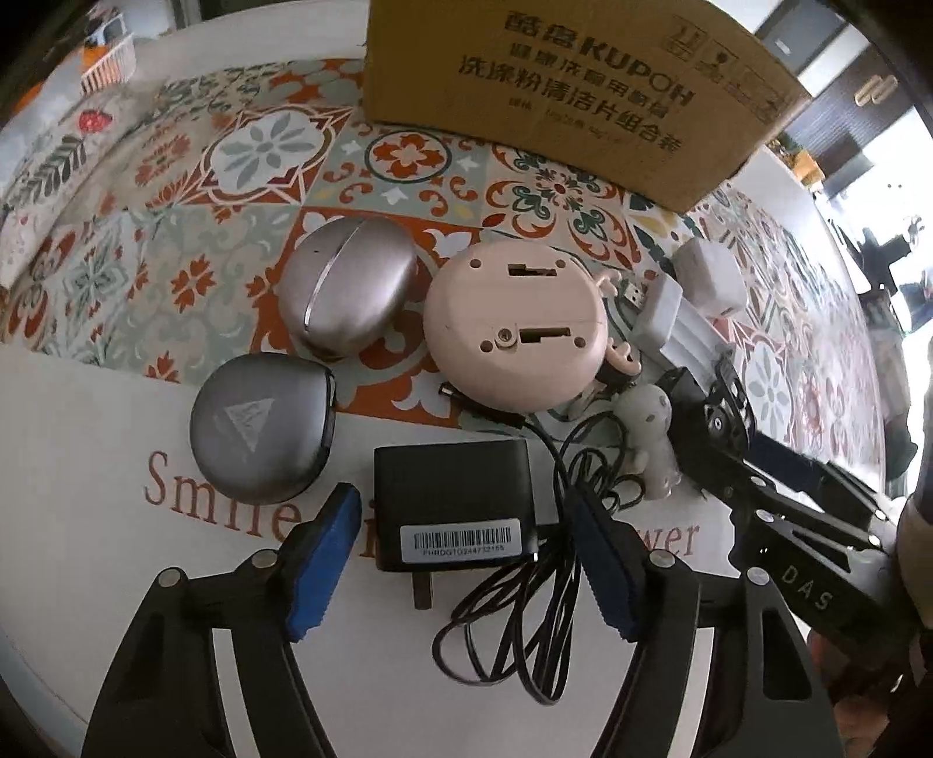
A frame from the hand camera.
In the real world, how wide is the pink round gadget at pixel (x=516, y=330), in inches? My estimate is 3 in.
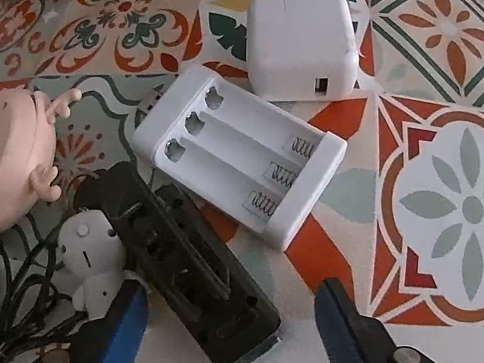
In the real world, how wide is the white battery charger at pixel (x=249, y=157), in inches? My estimate is 2 in.
